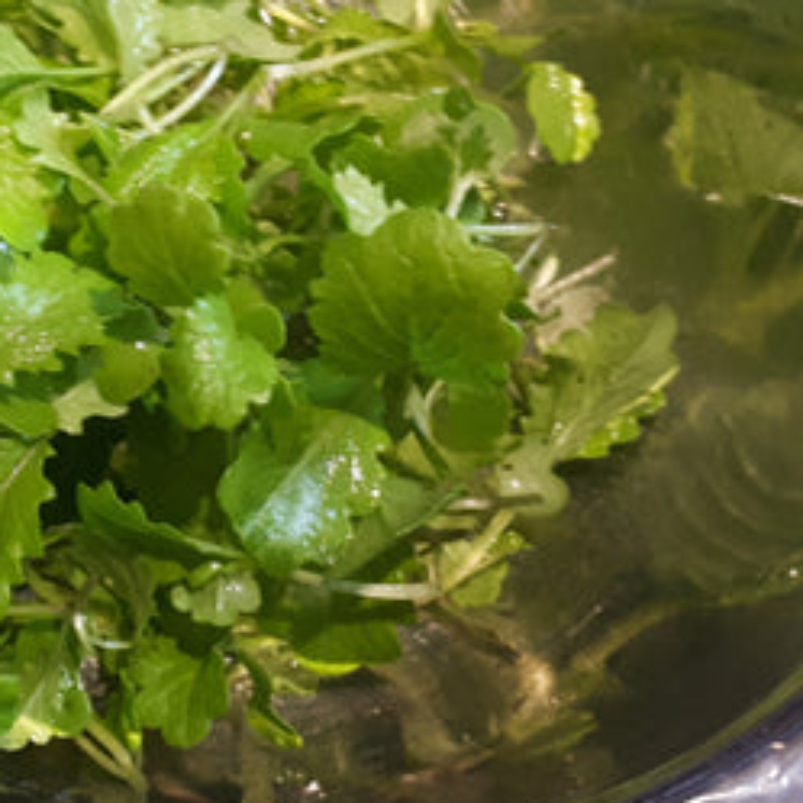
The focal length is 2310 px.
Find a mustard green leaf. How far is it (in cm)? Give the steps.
Position in the image: (417, 301)
Edges: (314, 285), (517, 327)
Span in pixels = √((517 − 314)² + (327 − 285)²) = 207 px
True span ≈ 2.9 cm
Distance from the camera = focal length × true span / span in pixels = 2310 × 2.9 / 207 = 32.4 cm
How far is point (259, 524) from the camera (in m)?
0.318
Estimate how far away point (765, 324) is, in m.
0.370
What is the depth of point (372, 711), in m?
0.346
